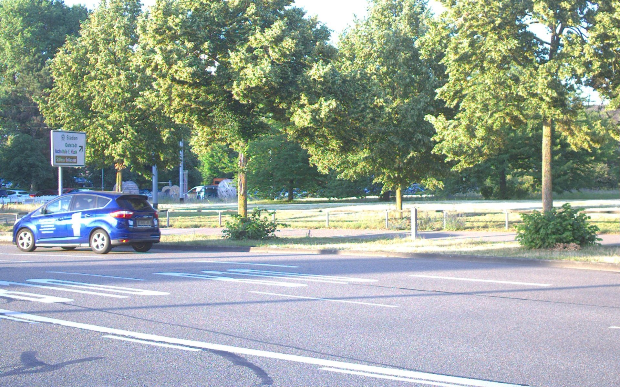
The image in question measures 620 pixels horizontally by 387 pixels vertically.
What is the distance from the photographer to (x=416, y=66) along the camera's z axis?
37.5 meters

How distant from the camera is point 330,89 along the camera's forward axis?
3123cm

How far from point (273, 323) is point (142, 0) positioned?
3388 centimetres

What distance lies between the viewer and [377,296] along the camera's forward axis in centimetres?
1649

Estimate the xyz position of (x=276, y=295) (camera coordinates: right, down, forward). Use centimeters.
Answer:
(-47, 156, 1645)

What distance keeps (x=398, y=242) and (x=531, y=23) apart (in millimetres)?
7582

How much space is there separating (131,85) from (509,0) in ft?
69.1

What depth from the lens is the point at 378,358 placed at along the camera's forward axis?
10.2 meters

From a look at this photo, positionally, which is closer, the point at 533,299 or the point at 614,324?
the point at 614,324

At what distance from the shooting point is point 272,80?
3036cm

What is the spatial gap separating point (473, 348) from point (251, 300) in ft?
17.4

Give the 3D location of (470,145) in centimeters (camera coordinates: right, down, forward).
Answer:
(403, -109, 2750)

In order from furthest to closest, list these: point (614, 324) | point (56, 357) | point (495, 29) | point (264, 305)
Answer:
1. point (495, 29)
2. point (264, 305)
3. point (614, 324)
4. point (56, 357)

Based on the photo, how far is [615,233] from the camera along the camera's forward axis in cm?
3228

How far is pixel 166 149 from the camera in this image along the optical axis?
45125 mm

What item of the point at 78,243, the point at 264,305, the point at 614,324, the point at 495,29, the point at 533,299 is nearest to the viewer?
the point at 614,324

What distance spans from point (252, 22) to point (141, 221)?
7478 millimetres

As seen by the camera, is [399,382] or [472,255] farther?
[472,255]

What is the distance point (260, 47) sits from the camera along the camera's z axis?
104ft

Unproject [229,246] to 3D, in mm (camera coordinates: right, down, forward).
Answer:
(-2137, 1538, 30291)

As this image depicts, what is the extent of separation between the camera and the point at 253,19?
31.8 m

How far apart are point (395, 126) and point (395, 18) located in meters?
4.03
